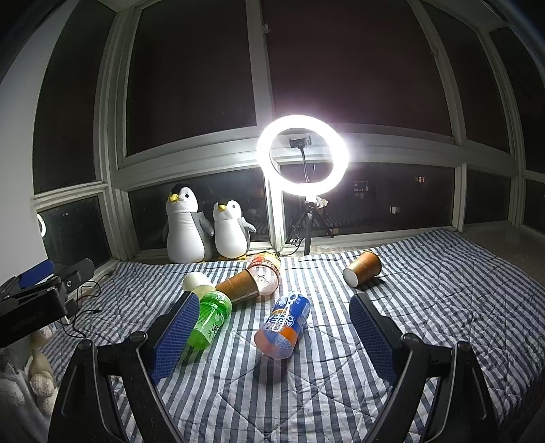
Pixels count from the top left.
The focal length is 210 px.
Q: Compute the depth of the bottle seen at <208, 320> in camera coordinates.
A: The distance between the lens and the bottle seen at <208, 320> is 349 millimeters.
Q: I need the actual distance from the cup seen at <362, 268> to point <412, 200>, not the on-screen one.
A: Going straight from the cup seen at <362, 268> to point <412, 200> covers 555 millimeters.
Q: how far away is the striped bed seen at <443, 307> from the camera in this shot
A: The distance between the camera and the striped bed seen at <443, 307> comes out to 334 millimeters.
Q: What's the distance to the can seen at <283, 325> from the camera position?
A: Along the camera's viewing axis, the can seen at <283, 325> is 313 millimeters out.
Q: How far does the camera sit from point <144, 343>?
A: The range from the camera to point <144, 343> is 68 millimeters.
Q: For the log: distance between the bottle seen at <208, 320> and the striped bed seen at <443, 307>?
A: The real-world distance between the bottle seen at <208, 320> and the striped bed seen at <443, 307> is approximately 495 millimeters.
